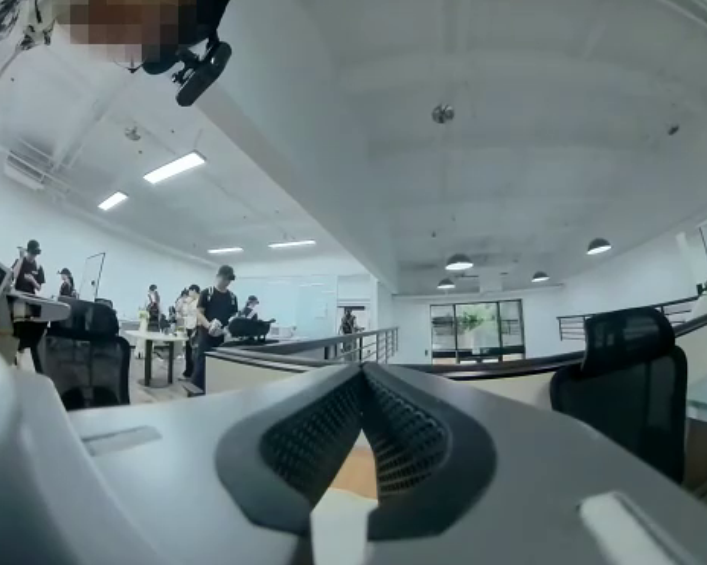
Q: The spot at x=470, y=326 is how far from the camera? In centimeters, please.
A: The spot at x=470, y=326 sits about 584.0 cm away.
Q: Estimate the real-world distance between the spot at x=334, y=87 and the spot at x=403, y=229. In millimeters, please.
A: About 3752 mm, straight-line.
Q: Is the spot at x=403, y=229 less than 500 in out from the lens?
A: Yes.
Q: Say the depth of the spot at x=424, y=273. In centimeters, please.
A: Roughly 639.2 cm.
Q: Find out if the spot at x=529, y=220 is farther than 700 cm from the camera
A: No.
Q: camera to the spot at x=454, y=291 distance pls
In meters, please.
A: I'd say 6.125 m.
